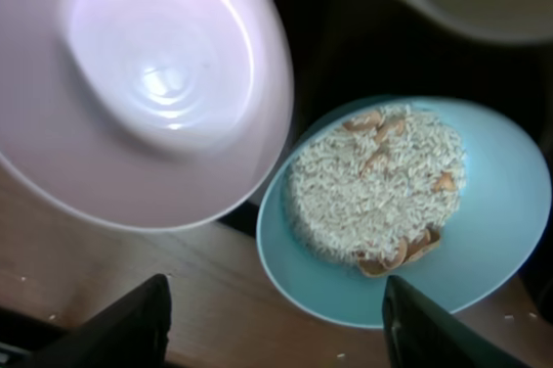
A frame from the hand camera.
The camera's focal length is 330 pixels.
The left/right gap between the gripper fingers and the light-blue bowl near x=495, y=228 measures 11.0 cm to the right.
Projected onto the approach axis, the distance from the fingertips to the light-blue bowl near x=495, y=228 comes to 6.8 cm.
